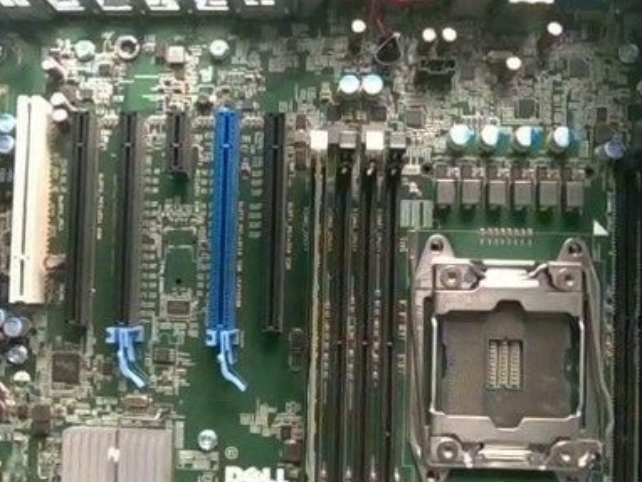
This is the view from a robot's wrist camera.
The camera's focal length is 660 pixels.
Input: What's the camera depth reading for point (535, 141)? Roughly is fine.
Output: ~281 mm.
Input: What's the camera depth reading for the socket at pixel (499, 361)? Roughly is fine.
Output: ~272 mm.
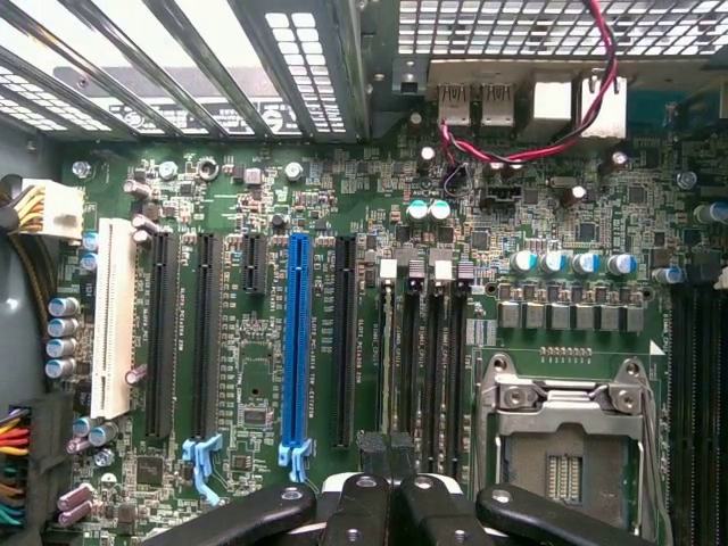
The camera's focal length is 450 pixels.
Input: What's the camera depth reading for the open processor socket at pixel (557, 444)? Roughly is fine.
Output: ~190 mm.
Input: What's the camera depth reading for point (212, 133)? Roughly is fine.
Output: ~197 mm.
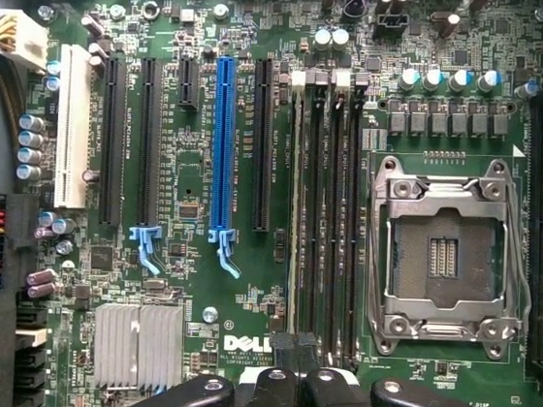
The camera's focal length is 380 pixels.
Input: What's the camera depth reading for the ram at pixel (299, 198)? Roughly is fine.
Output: ~203 mm.
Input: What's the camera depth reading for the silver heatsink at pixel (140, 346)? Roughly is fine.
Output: ~198 mm.
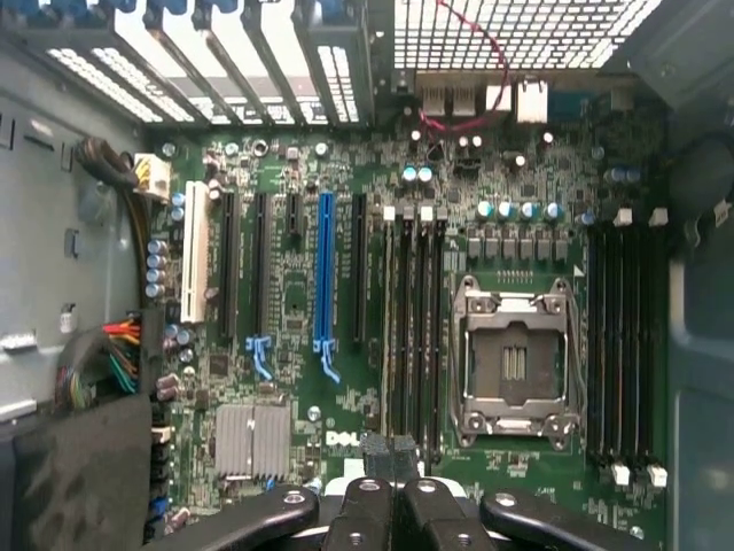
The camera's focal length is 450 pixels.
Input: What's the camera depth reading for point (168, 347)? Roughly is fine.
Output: ~278 mm.
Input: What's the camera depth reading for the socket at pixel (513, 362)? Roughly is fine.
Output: ~274 mm.
